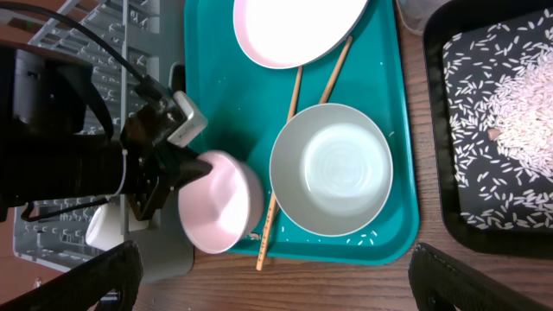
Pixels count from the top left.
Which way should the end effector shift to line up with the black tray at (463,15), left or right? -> right
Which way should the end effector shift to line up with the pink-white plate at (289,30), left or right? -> right
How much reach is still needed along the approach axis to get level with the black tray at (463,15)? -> 6.9 inches
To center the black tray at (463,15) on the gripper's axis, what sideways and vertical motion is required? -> right 5.8 inches, up 3.1 inches
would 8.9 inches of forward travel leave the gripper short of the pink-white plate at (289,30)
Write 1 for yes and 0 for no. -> 1
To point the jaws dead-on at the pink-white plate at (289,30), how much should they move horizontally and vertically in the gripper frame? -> right 0.6 inches, up 2.6 inches
